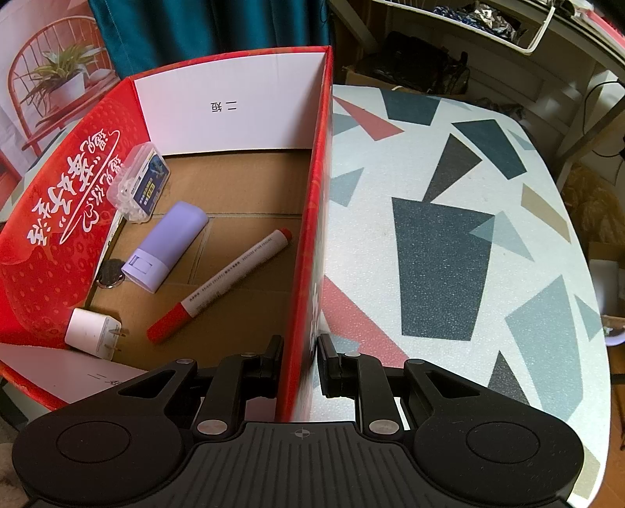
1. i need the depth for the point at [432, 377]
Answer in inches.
3.1
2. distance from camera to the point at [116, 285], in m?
0.246
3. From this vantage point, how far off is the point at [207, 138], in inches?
12.1
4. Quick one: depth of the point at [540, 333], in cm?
20.1
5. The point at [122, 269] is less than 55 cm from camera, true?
yep
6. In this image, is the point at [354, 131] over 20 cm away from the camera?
yep
